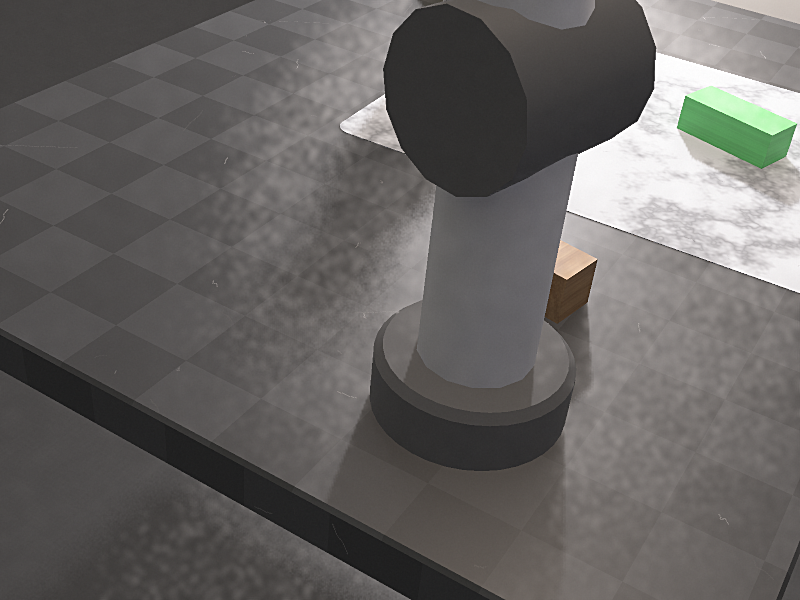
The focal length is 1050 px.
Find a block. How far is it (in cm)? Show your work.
Pixel: (736, 126)
Edges: (683, 103), (787, 149)
Span in the image = √((787 − 683)² + (149 − 103)²) = 114 px
Actual span ≈ 7.9 cm
Depth = focal length × actual span / span in the image = 1050 × 7.9 / 114 = 72.8 cm
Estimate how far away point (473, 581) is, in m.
0.417
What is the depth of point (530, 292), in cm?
43.4
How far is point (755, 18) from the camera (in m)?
0.966
